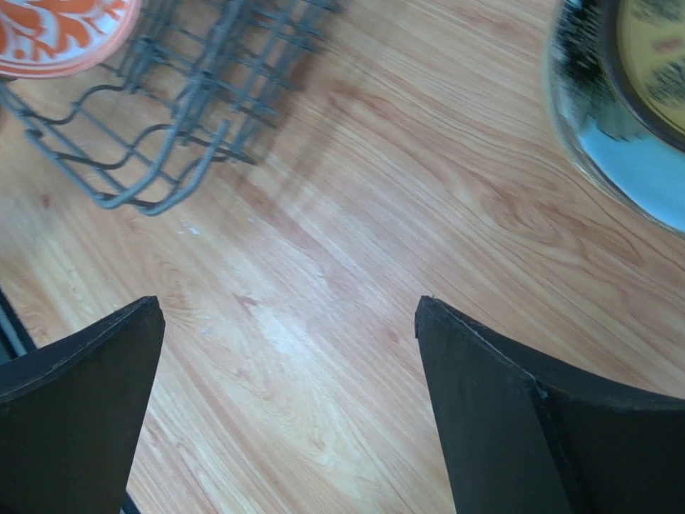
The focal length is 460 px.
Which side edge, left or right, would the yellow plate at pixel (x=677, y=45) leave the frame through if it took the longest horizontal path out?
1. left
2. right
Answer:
1
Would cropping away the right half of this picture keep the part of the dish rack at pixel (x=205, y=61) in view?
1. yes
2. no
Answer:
1
